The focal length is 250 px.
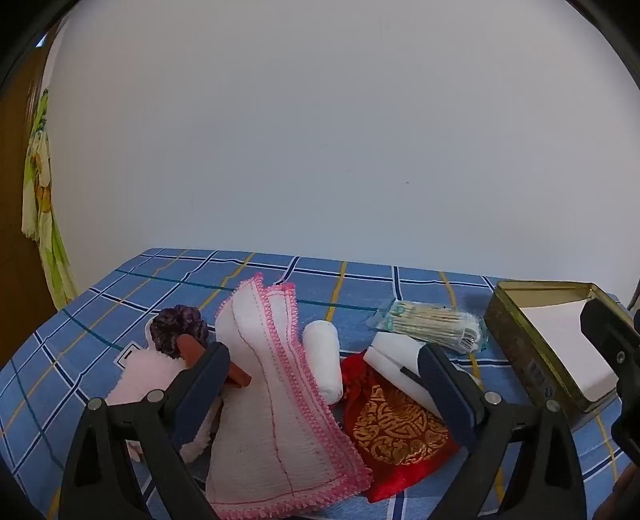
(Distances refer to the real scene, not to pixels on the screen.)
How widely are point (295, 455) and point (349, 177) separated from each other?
1.090 feet

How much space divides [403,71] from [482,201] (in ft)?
0.726

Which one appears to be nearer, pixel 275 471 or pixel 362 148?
pixel 275 471

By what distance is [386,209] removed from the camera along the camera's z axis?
1.132 feet

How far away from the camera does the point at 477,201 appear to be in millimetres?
305

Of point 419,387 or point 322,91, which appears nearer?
point 419,387

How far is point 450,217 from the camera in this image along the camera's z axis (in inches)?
12.87

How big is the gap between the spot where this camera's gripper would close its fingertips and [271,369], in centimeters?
5.4

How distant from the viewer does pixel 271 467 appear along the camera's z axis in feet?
0.336

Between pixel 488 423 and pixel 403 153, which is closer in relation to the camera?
pixel 488 423

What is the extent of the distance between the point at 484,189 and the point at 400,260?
7.00 inches

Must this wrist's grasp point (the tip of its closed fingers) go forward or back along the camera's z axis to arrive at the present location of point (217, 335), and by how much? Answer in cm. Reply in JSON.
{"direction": "forward", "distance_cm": 7.3}

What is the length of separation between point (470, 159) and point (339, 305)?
27.7cm

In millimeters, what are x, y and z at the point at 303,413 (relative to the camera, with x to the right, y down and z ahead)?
(-11, 85, 135)

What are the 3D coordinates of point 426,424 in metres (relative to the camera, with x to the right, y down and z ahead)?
(0.067, 0.094, 0.126)

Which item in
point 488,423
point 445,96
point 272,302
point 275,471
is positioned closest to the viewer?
point 488,423

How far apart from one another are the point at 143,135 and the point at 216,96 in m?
0.198

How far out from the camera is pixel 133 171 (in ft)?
1.287

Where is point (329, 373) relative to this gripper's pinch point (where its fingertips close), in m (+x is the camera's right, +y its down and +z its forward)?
(0.007, 0.037, 0.041)

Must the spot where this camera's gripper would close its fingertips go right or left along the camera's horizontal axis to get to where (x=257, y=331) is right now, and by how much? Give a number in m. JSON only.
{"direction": "left", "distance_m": 0.051}

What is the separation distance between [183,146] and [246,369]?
1.326ft

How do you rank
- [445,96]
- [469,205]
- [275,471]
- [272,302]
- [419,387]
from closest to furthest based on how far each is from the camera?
[275,471], [419,387], [272,302], [445,96], [469,205]

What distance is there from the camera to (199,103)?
1.012 ft

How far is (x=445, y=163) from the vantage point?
0.292m

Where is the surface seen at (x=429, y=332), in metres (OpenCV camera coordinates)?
(0.109, 0.057, 0.228)

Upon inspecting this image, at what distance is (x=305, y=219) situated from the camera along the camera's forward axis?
0.377 metres

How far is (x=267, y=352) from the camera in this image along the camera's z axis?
0.572 ft
